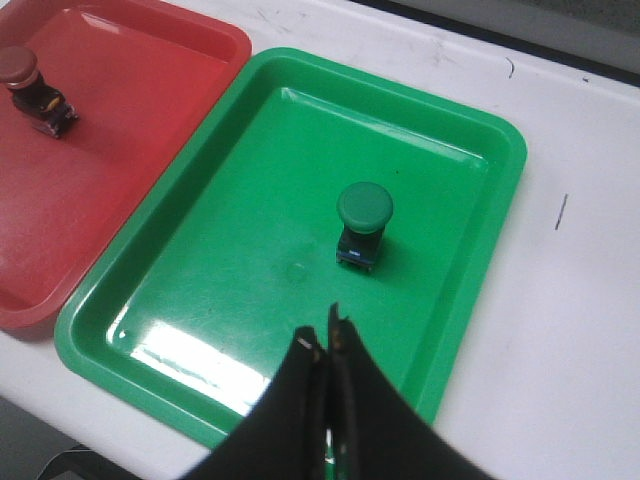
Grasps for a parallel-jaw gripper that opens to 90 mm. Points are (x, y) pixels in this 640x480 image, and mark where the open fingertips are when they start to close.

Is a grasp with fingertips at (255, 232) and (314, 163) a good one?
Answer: No

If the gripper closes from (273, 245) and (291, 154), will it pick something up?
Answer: No

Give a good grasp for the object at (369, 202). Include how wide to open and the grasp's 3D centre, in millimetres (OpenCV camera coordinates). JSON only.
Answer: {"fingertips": [[320, 218], [402, 232]], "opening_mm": 60, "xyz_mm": [32, -2, 357]}

